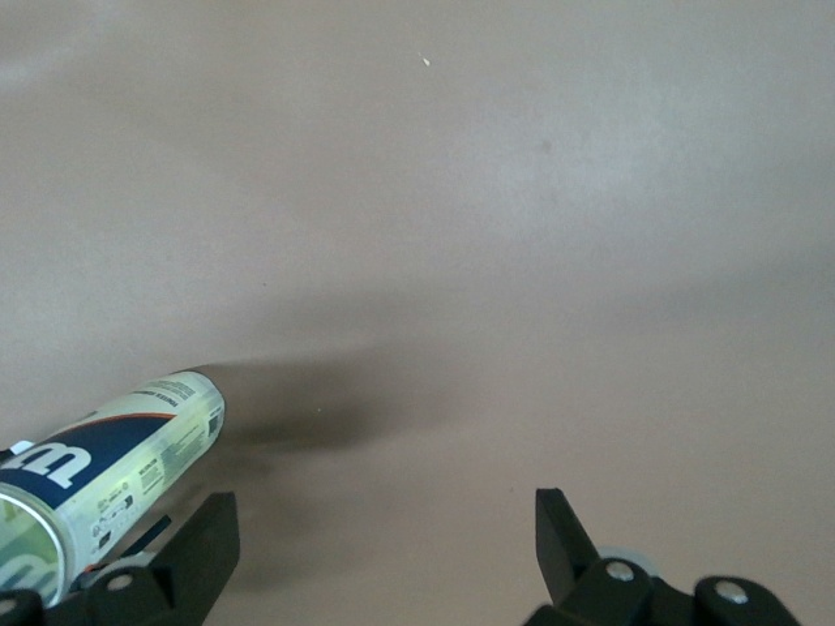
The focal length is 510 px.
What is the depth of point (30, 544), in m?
0.233
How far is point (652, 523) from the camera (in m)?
0.446
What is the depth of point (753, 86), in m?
0.390
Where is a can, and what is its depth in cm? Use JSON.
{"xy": [76, 489], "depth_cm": 25.3}
